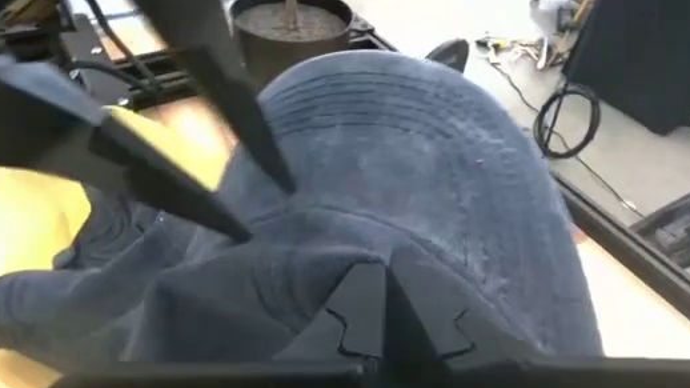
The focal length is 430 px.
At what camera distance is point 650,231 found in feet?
4.148

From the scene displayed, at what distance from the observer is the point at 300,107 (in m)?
0.153

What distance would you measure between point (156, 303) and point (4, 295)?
16.1 cm

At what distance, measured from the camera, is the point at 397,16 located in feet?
8.658

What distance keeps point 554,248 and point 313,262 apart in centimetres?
7.2

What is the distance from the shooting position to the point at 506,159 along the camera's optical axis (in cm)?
13.8

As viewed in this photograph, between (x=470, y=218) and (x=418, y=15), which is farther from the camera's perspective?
(x=418, y=15)

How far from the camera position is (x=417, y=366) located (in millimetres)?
72

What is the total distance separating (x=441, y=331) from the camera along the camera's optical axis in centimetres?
6.7

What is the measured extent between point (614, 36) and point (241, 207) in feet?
7.637

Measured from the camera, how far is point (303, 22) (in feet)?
1.401

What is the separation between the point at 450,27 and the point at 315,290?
2.783 metres

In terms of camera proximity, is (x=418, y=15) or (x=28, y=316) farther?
(x=418, y=15)

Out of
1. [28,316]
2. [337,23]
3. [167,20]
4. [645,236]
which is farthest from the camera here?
[645,236]

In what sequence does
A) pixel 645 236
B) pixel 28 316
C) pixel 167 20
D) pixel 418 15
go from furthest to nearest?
1. pixel 418 15
2. pixel 645 236
3. pixel 28 316
4. pixel 167 20

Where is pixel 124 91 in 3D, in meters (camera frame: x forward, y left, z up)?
(0.421, 0.216, 0.100)

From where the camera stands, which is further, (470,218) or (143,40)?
(143,40)

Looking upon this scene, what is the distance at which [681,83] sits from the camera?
186.3 cm

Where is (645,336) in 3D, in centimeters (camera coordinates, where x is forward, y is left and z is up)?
(32.9, -23.1, -11.0)

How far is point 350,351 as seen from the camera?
60 millimetres

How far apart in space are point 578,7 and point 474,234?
10.398ft

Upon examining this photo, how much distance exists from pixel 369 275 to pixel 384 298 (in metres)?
0.010

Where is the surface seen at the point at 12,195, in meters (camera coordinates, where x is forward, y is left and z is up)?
(0.359, 0.280, -0.001)
